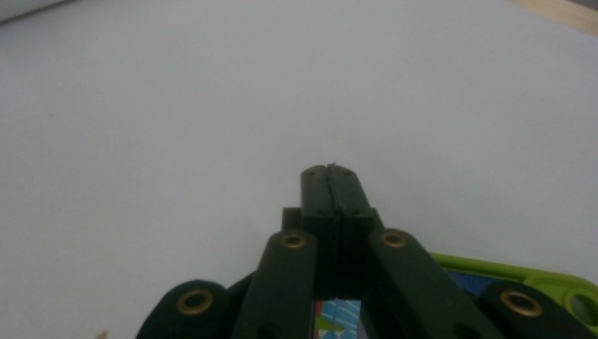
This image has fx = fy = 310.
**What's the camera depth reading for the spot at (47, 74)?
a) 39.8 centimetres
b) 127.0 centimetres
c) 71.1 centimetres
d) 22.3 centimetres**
d

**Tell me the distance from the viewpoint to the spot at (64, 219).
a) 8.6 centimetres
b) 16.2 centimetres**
b

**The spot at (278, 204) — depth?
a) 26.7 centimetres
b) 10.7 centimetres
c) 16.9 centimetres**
c

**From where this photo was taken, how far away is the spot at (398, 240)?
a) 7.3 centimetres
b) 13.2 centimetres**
a

